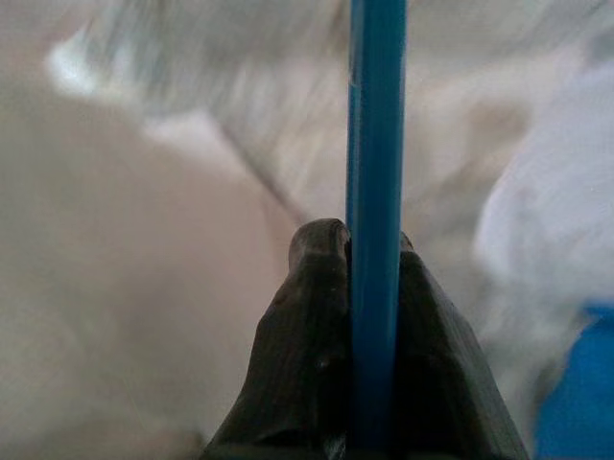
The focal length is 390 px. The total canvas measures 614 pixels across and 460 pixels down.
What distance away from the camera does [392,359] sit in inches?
2.37

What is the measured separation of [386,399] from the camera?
0.198ft

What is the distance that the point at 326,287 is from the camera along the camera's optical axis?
66mm

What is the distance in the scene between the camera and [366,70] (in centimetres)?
6.1

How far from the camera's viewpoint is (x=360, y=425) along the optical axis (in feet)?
0.200

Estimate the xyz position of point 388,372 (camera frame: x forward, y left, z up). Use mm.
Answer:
(60, -13, -23)

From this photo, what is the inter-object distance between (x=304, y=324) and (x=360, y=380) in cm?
1.2

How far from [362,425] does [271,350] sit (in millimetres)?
19

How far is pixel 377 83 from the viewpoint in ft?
0.202

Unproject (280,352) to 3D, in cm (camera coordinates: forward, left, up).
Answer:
(5.7, 0.4, -1.9)

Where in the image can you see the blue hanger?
(374, 192)

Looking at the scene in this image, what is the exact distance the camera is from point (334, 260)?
73 millimetres

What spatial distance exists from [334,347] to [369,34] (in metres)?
0.049

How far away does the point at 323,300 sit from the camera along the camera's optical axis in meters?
0.064

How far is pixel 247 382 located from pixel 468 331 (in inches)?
1.46
